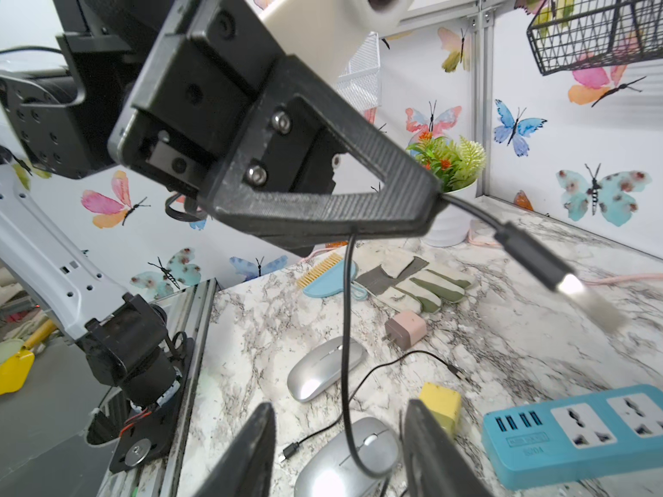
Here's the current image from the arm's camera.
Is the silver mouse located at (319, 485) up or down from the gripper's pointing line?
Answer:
Down.
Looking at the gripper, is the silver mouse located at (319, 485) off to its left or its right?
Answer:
Left.
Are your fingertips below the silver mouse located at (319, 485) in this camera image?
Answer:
No.
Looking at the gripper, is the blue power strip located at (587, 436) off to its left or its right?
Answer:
Right.
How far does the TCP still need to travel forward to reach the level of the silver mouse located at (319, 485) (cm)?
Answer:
Approximately 8.9 centimetres.
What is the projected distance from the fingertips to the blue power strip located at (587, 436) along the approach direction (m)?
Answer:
Approximately 0.093 metres.
